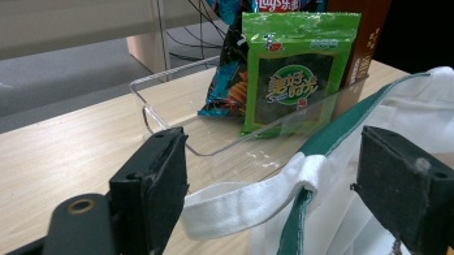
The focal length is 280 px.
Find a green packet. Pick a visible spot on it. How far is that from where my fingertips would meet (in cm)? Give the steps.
Where the fingertips would meet: pixel (274, 143), depth ≈ 11.4 cm
Green packet: pixel (299, 42), depth ≈ 27.8 cm
Ahead = object depth - fingertip depth = 27.8 - 11.4 = 16.4 cm
Right of the fingertips ≈ 3.9 cm
Down from the fingertips ≈ -8.9 cm
Straight-line distance = √(ahead² + right² + down²) = √(16.4² + 3.9² + (-8.9)²) = 19.1 cm
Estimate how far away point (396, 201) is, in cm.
8.0
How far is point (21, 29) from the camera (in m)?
1.172
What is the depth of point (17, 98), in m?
1.522
